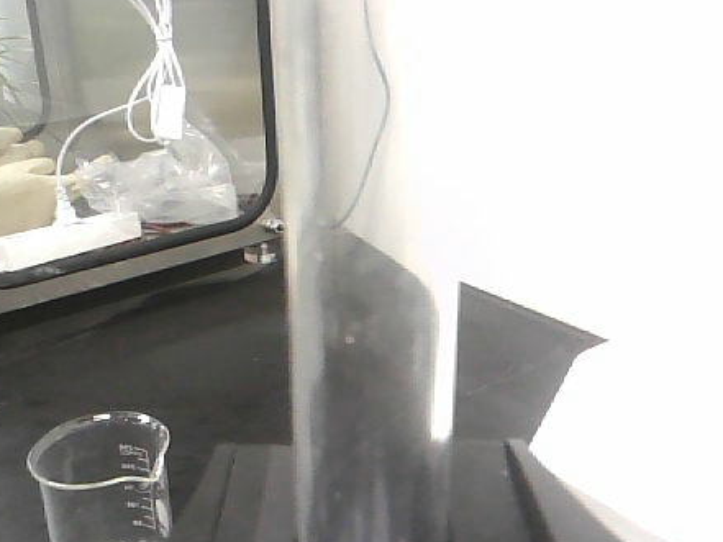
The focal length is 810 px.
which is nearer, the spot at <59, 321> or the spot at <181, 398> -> The spot at <181, 398>
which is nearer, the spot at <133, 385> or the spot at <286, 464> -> The spot at <286, 464>
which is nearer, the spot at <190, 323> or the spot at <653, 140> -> The spot at <653, 140>
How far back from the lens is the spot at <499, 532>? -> 3.6 in
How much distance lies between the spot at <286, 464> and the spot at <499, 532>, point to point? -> 1.2 in
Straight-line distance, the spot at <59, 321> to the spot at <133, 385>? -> 7.7 in
